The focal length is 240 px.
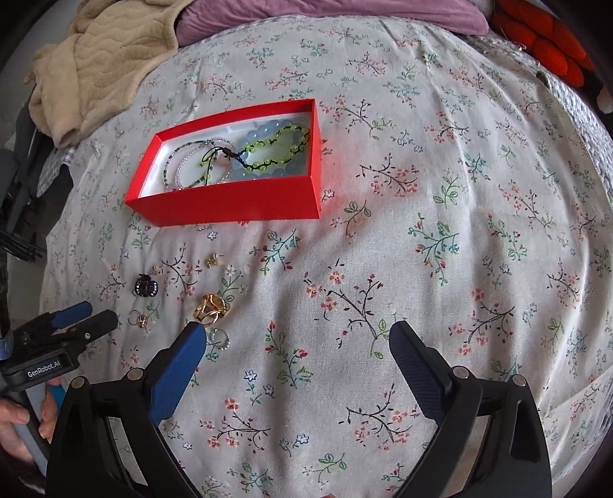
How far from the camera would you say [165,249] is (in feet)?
0.698

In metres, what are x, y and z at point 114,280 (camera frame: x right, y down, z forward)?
(-0.218, 0.025, 0.214)

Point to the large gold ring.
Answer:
(211,307)

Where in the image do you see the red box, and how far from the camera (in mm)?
(230,207), 185 mm

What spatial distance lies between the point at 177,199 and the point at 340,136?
0.166 meters

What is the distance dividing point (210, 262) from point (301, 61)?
0.996 ft

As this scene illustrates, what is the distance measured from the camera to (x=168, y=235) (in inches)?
8.59

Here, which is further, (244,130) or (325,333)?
(244,130)

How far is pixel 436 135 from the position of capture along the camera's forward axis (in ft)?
0.628

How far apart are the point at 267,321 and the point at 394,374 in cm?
10.2

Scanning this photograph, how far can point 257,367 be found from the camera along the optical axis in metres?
0.166

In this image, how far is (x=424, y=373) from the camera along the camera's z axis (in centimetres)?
7.1

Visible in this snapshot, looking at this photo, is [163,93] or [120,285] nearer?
[120,285]

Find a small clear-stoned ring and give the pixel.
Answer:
[218, 337]

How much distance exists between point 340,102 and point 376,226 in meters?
0.162

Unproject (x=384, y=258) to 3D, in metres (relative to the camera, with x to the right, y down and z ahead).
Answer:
(0.063, -0.001, 0.168)

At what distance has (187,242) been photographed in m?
0.210

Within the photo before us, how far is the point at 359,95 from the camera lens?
0.725 ft

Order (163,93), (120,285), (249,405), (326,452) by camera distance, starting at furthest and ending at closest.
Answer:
1. (163,93)
2. (120,285)
3. (249,405)
4. (326,452)

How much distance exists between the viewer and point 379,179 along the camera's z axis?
191 mm
